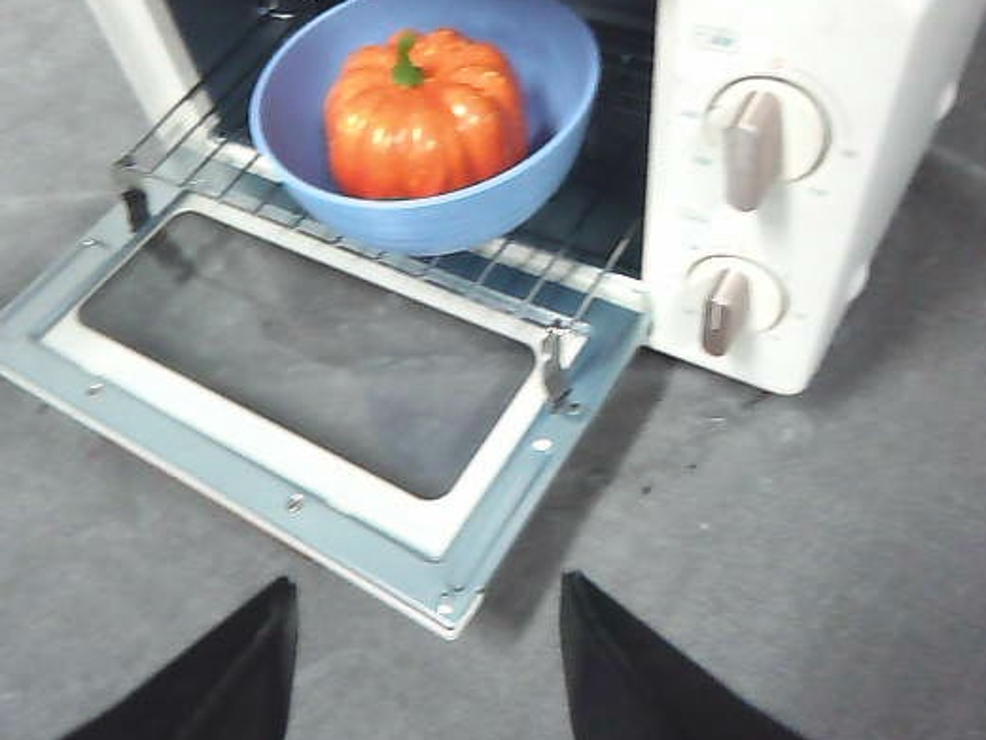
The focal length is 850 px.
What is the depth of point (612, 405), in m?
0.39
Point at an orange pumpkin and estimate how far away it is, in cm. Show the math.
Location: (422, 108)
Endpoints: (327, 126), (521, 98)
Apparent size = √((521 − 327)² + (126 − 98)²) = 196 px
Real size ≈ 7.6 cm
Depth = focal length × real size / apparent size = 850 × 7.6 / 196 = 33.0 cm
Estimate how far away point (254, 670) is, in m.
0.10
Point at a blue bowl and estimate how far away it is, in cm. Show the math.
Location: (549, 46)
Endpoints: (265, 70), (577, 148)
Apparent size = √((577 − 265)² + (148 − 70)²) = 322 px
Real size ≈ 12.9 cm
Depth = focal length × real size / apparent size = 850 × 12.9 / 322 = 34.1 cm
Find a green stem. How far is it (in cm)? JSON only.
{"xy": [405, 74], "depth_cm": 32.0}
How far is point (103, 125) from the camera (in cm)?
58.9
